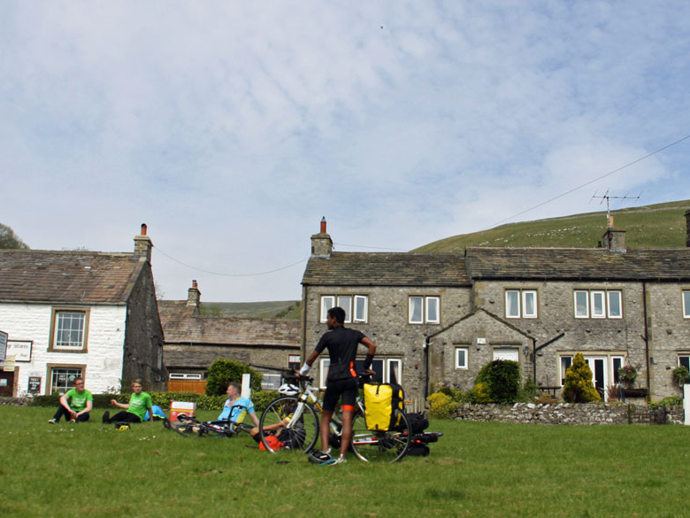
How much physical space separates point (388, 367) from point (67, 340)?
15.3m

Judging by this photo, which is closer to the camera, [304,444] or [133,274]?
[304,444]

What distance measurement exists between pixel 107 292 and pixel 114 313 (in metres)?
1.36

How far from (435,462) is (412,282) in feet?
85.3

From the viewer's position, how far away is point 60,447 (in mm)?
11120

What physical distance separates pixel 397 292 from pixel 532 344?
6969mm

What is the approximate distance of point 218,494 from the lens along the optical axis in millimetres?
8451

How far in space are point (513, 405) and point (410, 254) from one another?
55.9ft

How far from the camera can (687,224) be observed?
1637 inches

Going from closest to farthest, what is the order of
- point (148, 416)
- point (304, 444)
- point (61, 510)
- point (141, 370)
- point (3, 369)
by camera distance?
1. point (61, 510)
2. point (304, 444)
3. point (148, 416)
4. point (3, 369)
5. point (141, 370)

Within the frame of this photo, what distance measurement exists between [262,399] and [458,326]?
32.6ft

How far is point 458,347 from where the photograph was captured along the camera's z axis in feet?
111

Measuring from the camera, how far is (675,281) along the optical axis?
35.4 metres

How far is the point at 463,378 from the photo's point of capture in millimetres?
33538

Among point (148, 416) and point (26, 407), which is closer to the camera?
point (148, 416)

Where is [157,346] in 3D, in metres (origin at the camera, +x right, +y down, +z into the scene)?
(-10.76, 5.03, 43.44)

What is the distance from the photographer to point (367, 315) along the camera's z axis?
36703 millimetres

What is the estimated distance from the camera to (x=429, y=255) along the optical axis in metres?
39.6

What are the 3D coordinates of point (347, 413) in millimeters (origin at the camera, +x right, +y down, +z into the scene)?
(36, 2176, 10537)

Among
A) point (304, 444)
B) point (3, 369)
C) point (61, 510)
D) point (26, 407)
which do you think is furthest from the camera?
point (3, 369)

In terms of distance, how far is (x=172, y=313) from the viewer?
54830 millimetres

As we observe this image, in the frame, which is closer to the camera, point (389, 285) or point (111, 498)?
point (111, 498)

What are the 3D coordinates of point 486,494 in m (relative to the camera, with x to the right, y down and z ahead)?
(1.65, 2.75, 8.70)
